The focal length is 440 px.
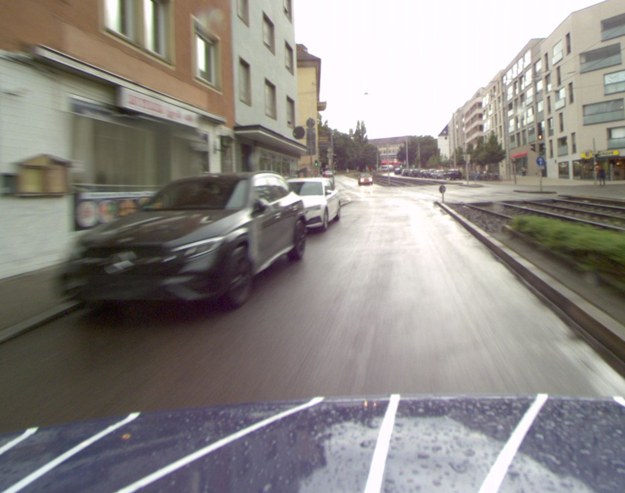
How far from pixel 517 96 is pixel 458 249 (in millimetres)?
68607

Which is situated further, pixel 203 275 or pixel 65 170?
pixel 65 170

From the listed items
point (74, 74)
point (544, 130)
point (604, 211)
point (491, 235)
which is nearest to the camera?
point (74, 74)

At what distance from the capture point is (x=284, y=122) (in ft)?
74.7

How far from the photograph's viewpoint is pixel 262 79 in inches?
748

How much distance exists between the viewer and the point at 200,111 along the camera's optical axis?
13543 mm

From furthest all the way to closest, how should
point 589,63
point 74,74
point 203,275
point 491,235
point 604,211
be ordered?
point 589,63, point 604,211, point 491,235, point 74,74, point 203,275

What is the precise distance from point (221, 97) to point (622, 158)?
173ft

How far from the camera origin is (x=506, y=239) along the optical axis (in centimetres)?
841

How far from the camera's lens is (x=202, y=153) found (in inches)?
540

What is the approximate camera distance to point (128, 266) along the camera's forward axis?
16.1 feet

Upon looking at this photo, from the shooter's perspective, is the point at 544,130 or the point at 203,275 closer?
the point at 203,275

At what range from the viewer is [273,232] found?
6890mm

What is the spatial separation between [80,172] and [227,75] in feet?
26.1

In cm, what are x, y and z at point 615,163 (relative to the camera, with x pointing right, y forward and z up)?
(3789, 4761, 988)

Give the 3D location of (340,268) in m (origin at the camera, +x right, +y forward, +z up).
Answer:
(0.56, 7.86, -0.38)

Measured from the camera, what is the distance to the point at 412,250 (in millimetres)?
9194

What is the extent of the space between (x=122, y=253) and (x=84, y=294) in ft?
1.78

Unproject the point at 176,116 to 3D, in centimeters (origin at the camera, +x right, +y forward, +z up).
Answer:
(-335, 1157, 335)

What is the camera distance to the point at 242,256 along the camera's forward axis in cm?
575

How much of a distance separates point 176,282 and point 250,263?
3.87 feet

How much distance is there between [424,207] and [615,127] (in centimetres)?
3456

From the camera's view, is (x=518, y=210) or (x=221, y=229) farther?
(x=518, y=210)
